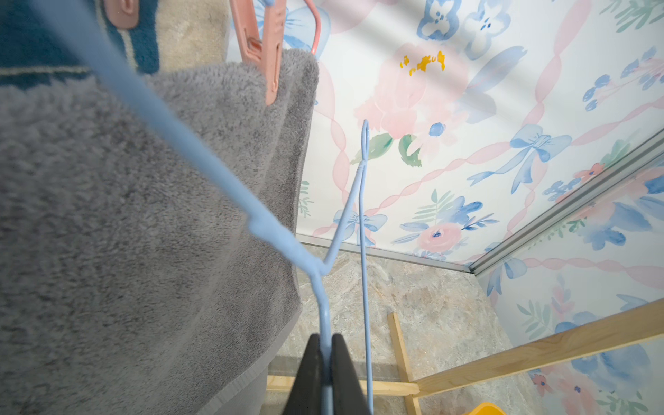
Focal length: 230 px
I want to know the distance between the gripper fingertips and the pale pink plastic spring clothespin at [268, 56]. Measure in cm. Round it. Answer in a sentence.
It's 12cm.
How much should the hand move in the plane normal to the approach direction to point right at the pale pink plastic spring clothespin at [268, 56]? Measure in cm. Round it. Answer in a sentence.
Go 3cm left and 10cm up.
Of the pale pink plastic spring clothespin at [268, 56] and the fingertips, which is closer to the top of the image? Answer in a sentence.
The pale pink plastic spring clothespin at [268, 56] is nearer the top of the image than the fingertips.
